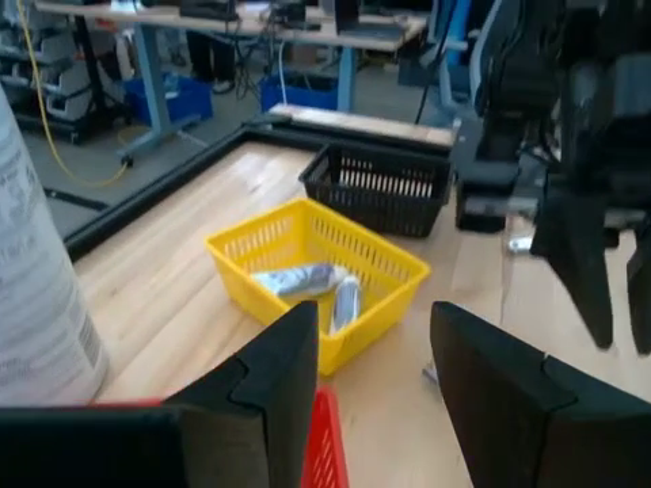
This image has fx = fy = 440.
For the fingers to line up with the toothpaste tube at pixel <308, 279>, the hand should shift 0.034 metres to the left.
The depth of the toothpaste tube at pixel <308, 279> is 0.351 metres.
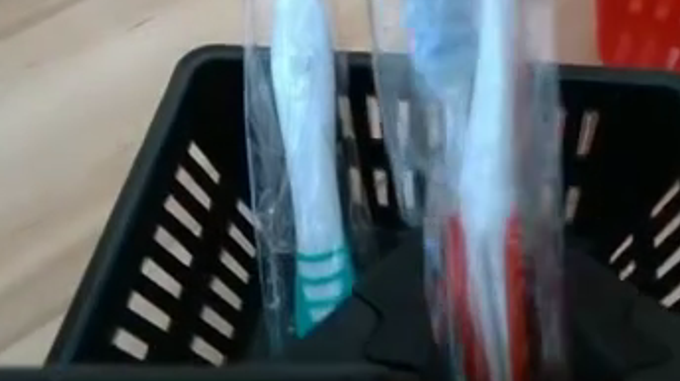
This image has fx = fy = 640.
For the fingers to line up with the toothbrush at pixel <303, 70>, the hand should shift 0.033 metres to the left.
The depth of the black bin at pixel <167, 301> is 0.131 metres.
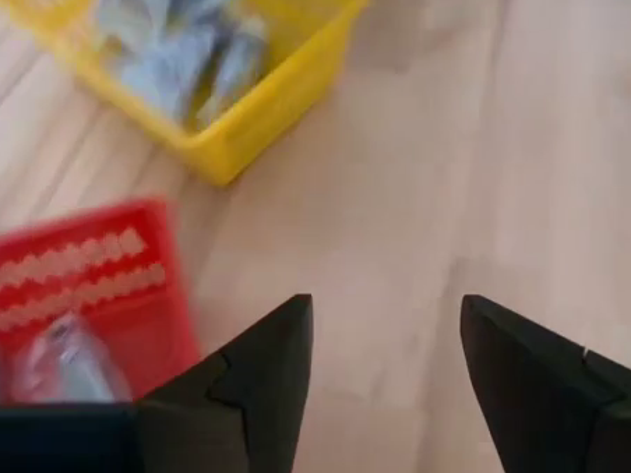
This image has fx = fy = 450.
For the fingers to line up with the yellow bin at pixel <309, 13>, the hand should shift 0.031 metres to the left.
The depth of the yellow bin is 0.230 metres.
